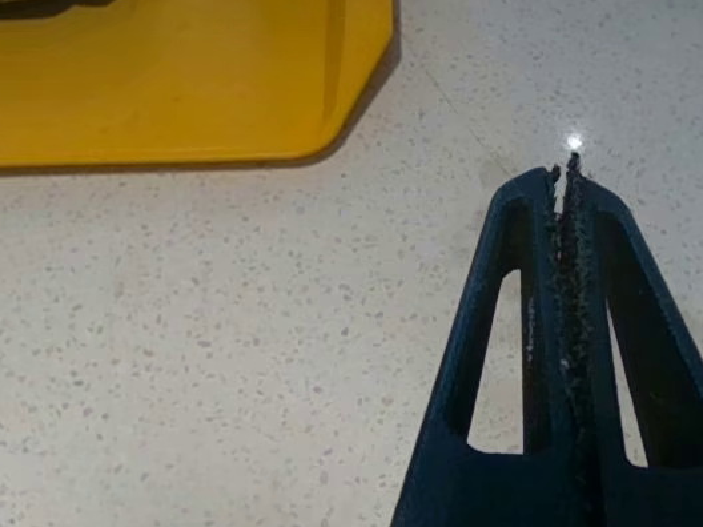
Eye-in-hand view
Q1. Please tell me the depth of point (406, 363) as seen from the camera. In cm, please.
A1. approximately 39.6 cm

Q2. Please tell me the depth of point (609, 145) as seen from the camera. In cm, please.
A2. approximately 44.6 cm

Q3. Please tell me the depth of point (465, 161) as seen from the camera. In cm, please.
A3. approximately 44.6 cm

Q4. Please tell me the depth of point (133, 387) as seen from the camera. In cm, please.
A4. approximately 39.9 cm

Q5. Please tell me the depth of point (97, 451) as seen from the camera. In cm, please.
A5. approximately 38.7 cm

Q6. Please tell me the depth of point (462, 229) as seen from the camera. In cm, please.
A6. approximately 42.6 cm

